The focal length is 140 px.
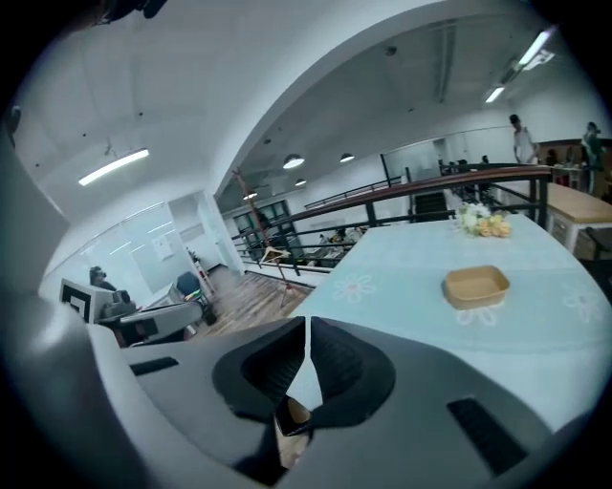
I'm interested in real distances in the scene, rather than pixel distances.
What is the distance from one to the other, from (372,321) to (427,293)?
0.582 feet

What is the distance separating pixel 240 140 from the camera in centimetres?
156.9

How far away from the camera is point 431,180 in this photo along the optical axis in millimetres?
684

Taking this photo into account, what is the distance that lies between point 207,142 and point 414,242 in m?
3.67

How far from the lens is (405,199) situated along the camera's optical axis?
3911 millimetres

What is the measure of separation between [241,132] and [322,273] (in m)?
2.21

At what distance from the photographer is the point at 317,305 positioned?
47.1cm

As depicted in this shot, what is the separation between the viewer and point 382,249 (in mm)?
650

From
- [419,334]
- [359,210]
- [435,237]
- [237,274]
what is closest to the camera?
[419,334]

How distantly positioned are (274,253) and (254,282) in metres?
1.45

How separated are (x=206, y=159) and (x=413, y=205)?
6509 millimetres

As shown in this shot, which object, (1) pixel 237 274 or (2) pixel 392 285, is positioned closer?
(2) pixel 392 285

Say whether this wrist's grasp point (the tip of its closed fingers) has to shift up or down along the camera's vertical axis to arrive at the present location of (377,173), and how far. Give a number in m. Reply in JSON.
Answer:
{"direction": "up", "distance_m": 3.251}

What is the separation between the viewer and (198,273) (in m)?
2.69

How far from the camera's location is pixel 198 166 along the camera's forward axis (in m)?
2.62

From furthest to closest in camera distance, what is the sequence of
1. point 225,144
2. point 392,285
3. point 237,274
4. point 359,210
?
point 359,210 → point 237,274 → point 225,144 → point 392,285

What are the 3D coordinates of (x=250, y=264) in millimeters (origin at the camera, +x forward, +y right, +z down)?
(3699, -1565, 477)

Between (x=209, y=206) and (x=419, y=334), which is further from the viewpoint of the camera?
(x=209, y=206)

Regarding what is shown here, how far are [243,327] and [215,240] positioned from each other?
3107 millimetres

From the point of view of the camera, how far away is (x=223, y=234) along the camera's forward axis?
3.21 m

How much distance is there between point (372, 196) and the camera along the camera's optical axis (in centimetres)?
97.8

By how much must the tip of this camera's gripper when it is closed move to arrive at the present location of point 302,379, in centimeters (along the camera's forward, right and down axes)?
(14.1, -0.6, 23.6)

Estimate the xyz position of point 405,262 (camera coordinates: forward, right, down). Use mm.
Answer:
(493, 372, 61)

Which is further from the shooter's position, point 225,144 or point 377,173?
point 377,173

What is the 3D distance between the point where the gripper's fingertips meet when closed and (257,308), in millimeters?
2068

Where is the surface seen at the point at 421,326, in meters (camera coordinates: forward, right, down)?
(0.256, 0.257, 0.183)

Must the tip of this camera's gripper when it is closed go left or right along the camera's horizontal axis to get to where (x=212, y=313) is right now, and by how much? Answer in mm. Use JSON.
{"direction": "left", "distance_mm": 1436}
